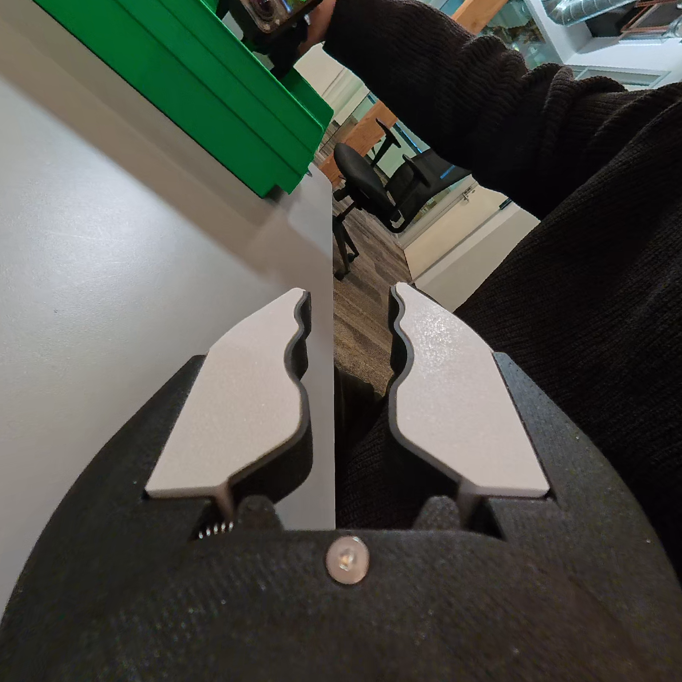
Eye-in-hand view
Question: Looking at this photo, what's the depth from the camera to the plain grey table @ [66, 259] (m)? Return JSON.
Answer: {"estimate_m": 0.181}

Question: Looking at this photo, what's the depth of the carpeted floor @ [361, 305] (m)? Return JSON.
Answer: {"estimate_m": 2.318}

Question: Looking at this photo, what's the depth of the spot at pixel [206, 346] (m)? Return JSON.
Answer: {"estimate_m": 0.213}

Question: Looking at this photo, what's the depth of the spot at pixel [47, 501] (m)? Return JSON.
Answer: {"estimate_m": 0.126}

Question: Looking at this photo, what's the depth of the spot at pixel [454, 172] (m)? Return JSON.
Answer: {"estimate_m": 2.026}

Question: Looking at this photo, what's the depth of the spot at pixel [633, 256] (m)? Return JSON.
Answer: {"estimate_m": 0.249}

